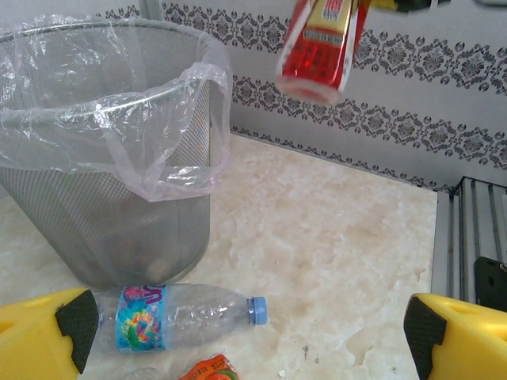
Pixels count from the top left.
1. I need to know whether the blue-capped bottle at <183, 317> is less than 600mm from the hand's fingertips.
Yes.
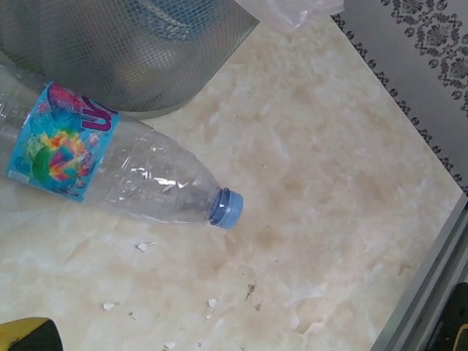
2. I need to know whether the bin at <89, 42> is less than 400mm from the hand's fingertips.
Yes.
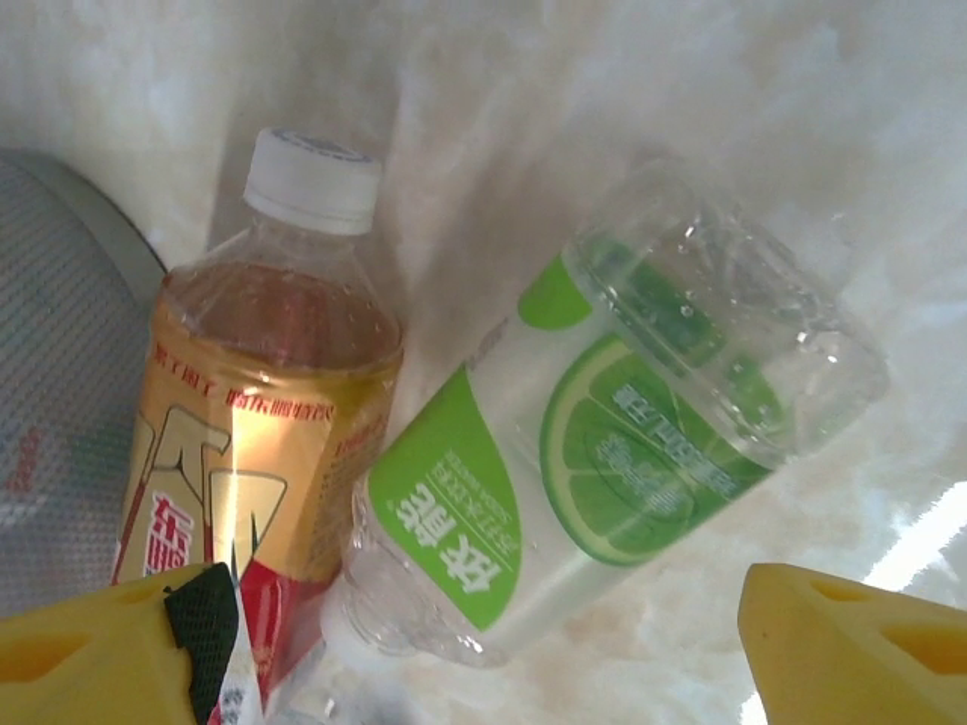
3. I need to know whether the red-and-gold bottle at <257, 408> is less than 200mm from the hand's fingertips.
Yes.
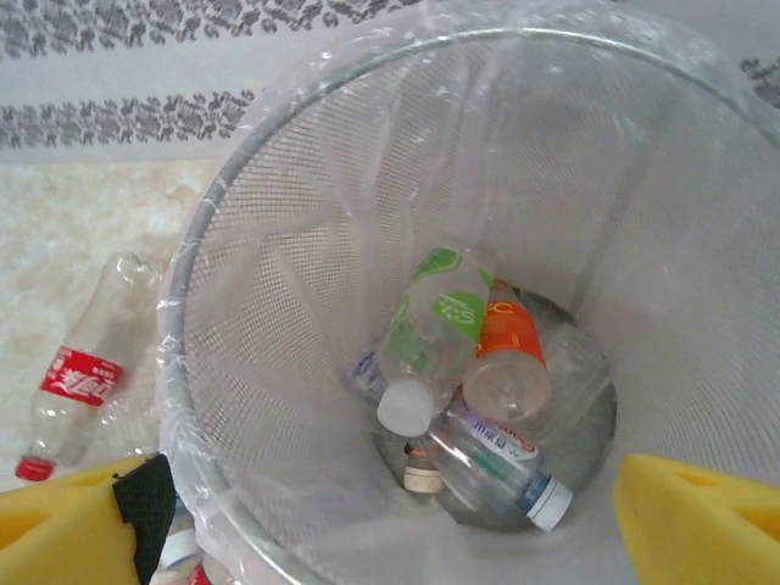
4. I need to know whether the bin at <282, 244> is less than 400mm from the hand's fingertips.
Yes.
